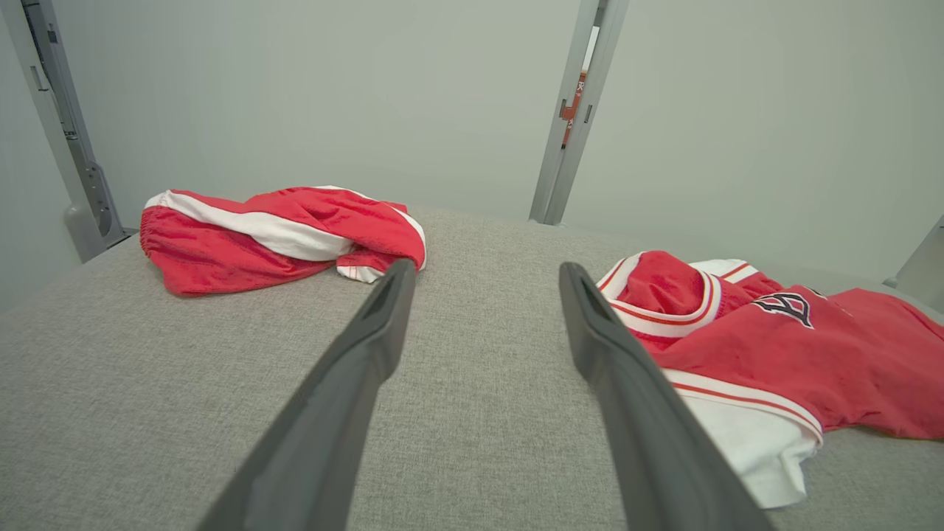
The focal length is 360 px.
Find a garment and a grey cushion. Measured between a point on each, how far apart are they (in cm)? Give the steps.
Garment: at (224, 245), depth: about 28.3 cm
Grey cushion: at (152, 377), depth: about 21.1 cm
Difference in the image plane: about 8.1 cm
Depth difference = 28.3 - 21.1 = 7.2 cm
Distance = sqrt(difference in the image plane^2 + depth difference^2) = sqrt(8.1^2 + 7.2^2) = 10.8 cm
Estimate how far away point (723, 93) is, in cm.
68.1
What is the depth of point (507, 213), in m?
0.812
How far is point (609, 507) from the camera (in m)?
0.188
